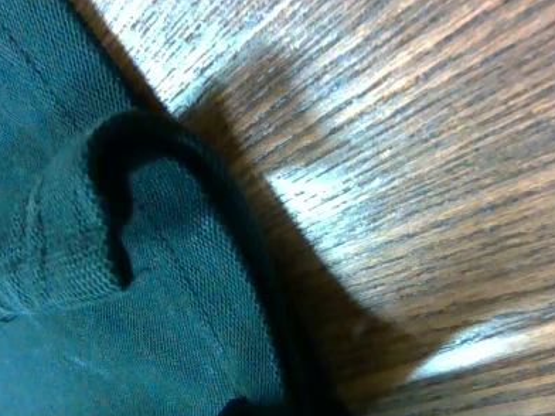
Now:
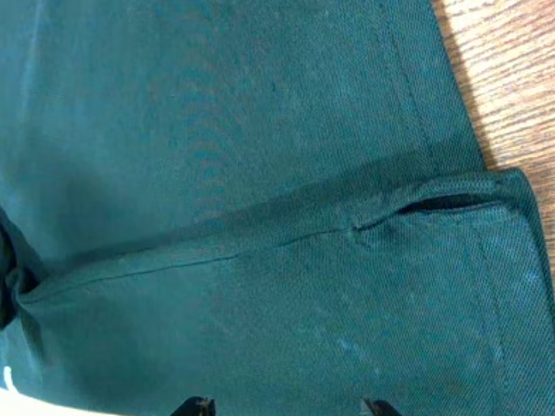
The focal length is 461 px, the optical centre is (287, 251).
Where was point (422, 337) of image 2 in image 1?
[140, 332]
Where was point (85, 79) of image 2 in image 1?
out of view
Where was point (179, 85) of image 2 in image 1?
out of view
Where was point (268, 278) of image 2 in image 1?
out of view
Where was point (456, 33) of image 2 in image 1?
out of view
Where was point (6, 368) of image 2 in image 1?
out of view
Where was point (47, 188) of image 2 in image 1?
out of view
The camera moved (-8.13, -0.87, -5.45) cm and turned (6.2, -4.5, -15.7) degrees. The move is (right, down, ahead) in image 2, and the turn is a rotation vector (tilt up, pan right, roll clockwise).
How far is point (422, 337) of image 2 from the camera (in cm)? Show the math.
Match in image 1: (140, 332)
Lens distortion: small
Corrected for the turn = (140, 332) rotated by (-6.2, 4.5, 15.7) degrees = (153, 343)
Parallax in x = 153 - 422 = -269 px
Pixels from centre = 153 - 287 = -134 px
Depth = (focal length · move right - pixels from centre · move ahead) / parallax = (461 · (-8.13) - (-134) · (-5.45)) / (-269) = (-3747.93 - 730.3) / (-269) = -4478.23 / (-269) = 16.6 cm
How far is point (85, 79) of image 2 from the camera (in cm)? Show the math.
Match in image 1: out of view, so can't triangulate
Estimated depth ≈ 26.1 cm
